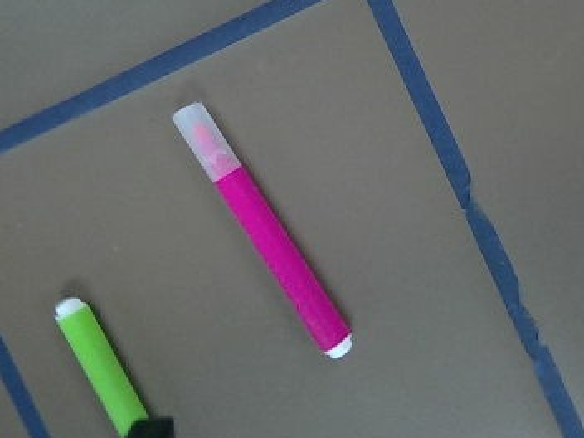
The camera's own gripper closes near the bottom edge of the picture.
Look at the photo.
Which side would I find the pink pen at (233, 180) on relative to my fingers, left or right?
For the pink pen at (233, 180), it's left.

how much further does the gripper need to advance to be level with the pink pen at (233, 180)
Approx. 18.8 centimetres.

